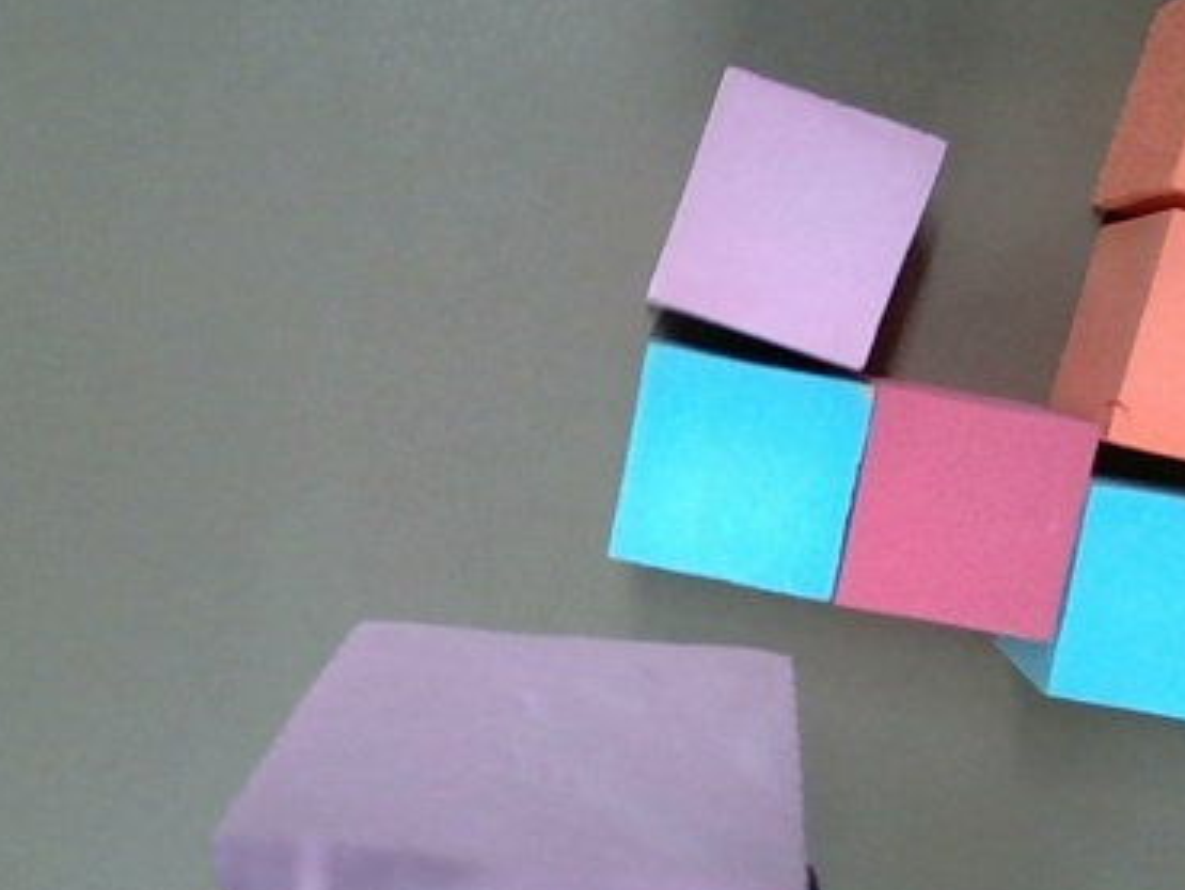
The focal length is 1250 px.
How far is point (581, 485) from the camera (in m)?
0.387
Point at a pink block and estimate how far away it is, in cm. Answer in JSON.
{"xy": [792, 216], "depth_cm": 31.7}
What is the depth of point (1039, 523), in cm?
32.5
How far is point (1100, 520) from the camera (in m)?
0.326
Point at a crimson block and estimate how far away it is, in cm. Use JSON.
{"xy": [965, 510], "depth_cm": 32.6}
